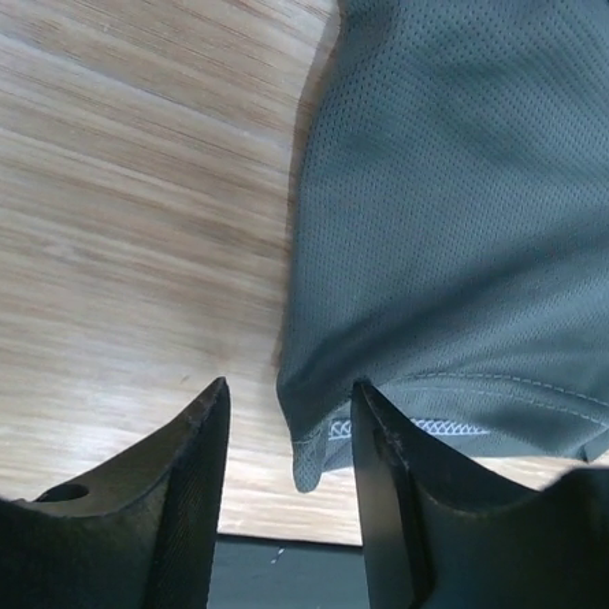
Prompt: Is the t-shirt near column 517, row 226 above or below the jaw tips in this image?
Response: Above.

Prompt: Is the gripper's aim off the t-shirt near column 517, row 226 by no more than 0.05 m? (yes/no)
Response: No.

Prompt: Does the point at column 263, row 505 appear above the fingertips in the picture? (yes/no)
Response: No.

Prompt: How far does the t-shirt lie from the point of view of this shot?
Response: Approx. 0.141 m.

